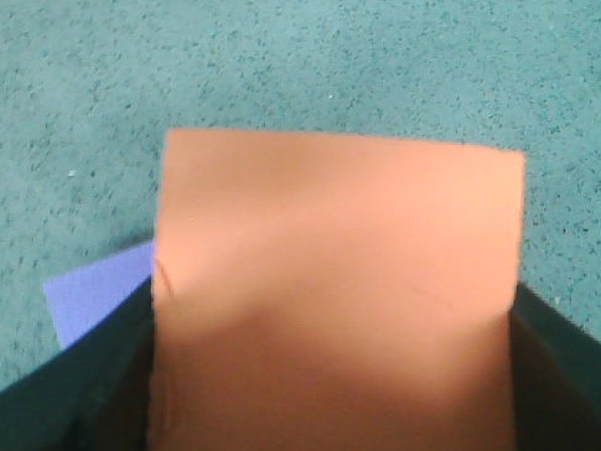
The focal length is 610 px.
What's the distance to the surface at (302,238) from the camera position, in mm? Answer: 98mm
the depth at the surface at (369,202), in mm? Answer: 98mm
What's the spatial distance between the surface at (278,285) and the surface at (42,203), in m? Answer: 0.249m
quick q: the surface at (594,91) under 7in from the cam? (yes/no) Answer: no
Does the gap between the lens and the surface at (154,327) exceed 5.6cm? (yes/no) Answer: yes
